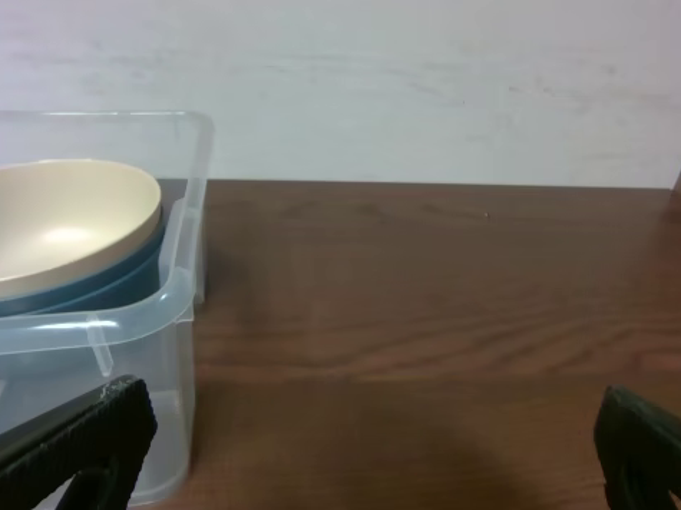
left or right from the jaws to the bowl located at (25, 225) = left
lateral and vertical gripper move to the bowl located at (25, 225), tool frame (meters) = 0.26 to the left, 0.06 down
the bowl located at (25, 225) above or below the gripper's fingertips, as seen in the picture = above
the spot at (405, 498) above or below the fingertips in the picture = below
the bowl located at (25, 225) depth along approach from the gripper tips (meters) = 0.25
